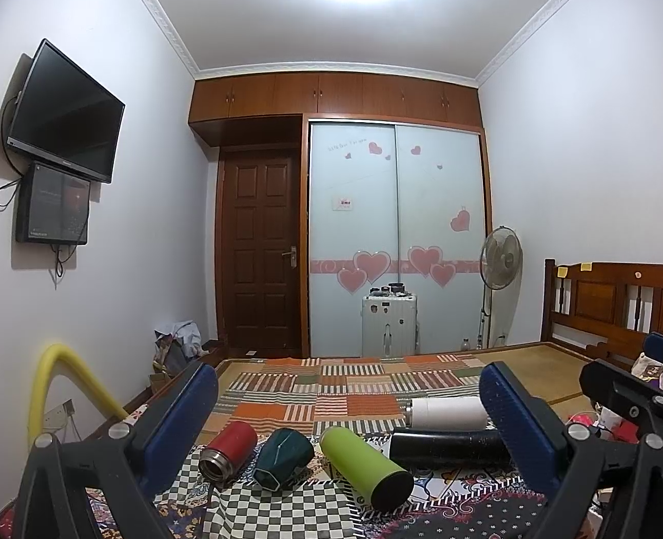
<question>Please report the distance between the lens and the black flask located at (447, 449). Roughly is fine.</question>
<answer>38 centimetres</answer>
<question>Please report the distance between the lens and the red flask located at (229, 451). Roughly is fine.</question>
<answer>39 centimetres</answer>
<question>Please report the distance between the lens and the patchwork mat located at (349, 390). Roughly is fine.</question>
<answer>118 centimetres</answer>
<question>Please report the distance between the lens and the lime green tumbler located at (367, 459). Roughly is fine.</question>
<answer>35 centimetres</answer>
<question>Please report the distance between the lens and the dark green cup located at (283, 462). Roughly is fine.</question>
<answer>37 centimetres</answer>
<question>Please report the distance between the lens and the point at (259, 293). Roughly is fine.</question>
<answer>301 centimetres</answer>
